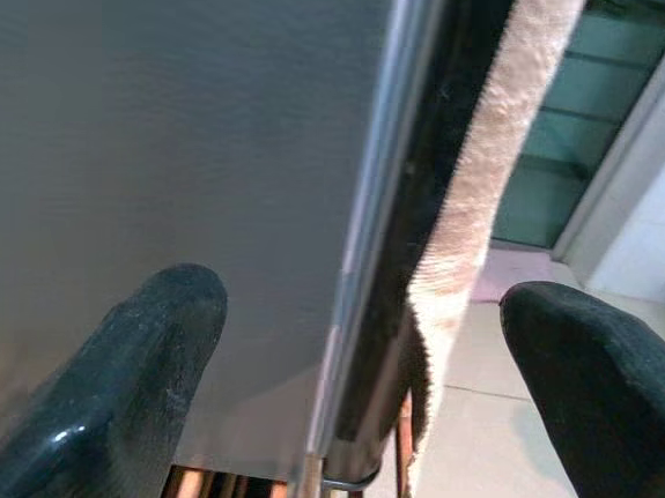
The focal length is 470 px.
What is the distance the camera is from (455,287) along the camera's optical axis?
0.16 meters

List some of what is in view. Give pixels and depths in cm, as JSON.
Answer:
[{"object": "cloth", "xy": [473, 171], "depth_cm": 13.8}]

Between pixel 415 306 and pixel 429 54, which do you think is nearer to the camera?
pixel 429 54

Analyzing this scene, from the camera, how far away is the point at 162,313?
73 millimetres

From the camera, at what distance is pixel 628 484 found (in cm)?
6.4

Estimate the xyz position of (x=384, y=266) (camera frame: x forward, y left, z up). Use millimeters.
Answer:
(159, -17, -6)

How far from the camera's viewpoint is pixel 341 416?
216 millimetres

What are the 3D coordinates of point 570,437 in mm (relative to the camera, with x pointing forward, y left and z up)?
(76, -38, -30)

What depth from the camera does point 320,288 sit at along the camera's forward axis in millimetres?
166

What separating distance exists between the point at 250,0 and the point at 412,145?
0.180 ft

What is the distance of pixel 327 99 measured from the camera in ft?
0.41

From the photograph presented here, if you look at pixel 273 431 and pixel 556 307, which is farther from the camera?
pixel 273 431

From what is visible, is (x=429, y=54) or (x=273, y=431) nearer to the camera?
(x=429, y=54)

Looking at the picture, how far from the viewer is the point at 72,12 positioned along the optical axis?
11.4 cm

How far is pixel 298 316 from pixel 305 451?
0.326 ft

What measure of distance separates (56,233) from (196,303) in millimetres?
105

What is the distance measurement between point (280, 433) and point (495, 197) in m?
0.15

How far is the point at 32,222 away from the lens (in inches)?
6.22
